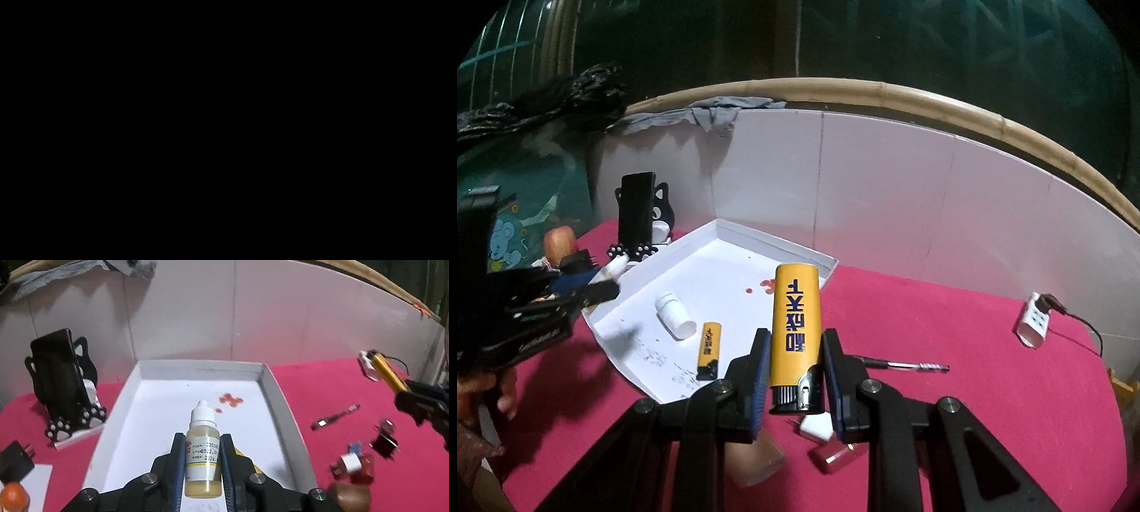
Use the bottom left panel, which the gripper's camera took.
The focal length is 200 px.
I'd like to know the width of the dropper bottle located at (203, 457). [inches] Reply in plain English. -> The dropper bottle located at (203, 457) measures 0.7 inches across.
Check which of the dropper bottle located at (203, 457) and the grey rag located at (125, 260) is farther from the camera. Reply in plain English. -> Measured from the camera, the farther of the dropper bottle located at (203, 457) and the grey rag located at (125, 260) is the grey rag.
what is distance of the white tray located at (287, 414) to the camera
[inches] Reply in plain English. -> The estimated depth of the white tray located at (287, 414) from the camera is 11.1 inches.
